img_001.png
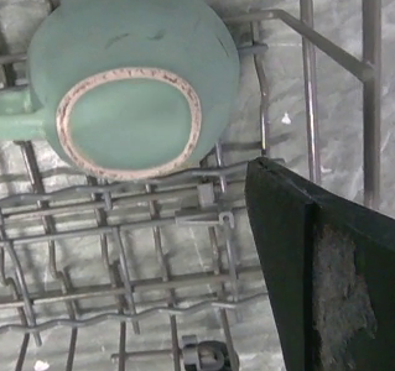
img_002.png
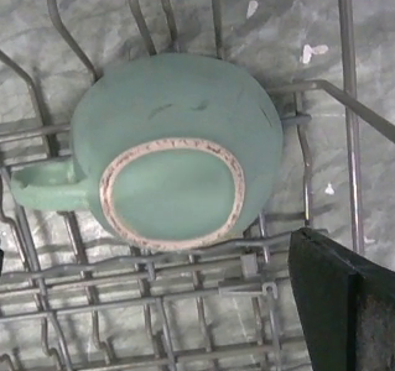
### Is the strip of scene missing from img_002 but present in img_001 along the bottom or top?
Bottom.

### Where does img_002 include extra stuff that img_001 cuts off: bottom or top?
Top.

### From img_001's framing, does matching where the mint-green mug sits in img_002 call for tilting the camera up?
Yes.

